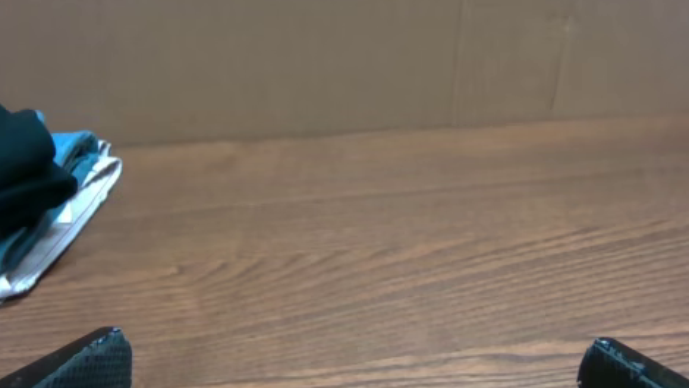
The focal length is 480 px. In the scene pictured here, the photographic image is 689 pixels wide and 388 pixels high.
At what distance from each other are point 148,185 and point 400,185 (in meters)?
0.27

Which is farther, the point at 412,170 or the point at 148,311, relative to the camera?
the point at 412,170

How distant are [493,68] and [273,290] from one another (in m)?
0.41

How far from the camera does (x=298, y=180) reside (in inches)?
20.27

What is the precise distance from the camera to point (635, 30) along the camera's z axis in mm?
595

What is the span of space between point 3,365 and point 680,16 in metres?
0.79

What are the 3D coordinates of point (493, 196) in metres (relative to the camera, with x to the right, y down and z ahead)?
(0.151, 0.003, 0.477)

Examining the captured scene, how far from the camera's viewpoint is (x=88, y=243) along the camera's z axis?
42.4 centimetres

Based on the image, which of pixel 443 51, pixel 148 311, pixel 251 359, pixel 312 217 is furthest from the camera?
pixel 443 51

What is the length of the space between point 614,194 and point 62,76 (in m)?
0.62

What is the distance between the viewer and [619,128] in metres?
0.62

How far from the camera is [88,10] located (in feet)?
1.71

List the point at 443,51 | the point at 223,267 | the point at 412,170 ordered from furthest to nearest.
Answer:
the point at 443,51 → the point at 412,170 → the point at 223,267

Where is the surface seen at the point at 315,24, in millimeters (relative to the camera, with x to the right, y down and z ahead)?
(-33, -197, 551)

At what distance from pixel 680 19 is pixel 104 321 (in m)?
0.73

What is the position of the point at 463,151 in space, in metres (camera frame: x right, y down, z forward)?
(0.144, -0.051, 0.569)

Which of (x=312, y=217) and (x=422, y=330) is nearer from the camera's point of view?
(x=422, y=330)

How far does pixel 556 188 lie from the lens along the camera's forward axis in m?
0.49

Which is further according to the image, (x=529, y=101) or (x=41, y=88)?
(x=529, y=101)

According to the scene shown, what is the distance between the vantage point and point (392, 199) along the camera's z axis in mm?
478

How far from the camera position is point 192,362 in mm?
308

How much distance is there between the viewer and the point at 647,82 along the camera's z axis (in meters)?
0.63

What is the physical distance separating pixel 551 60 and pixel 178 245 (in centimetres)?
50.2
